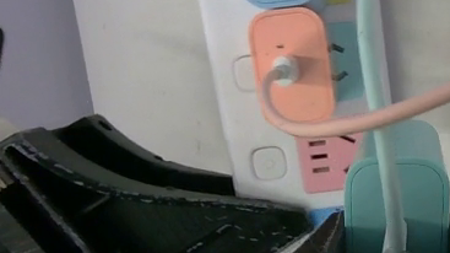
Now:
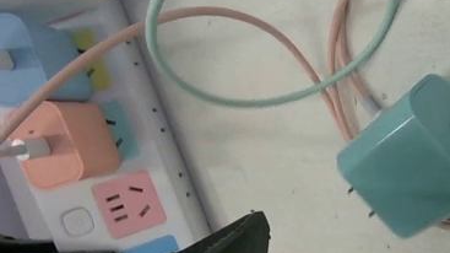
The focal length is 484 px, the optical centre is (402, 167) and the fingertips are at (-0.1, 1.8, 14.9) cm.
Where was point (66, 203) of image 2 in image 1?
[264, 137]
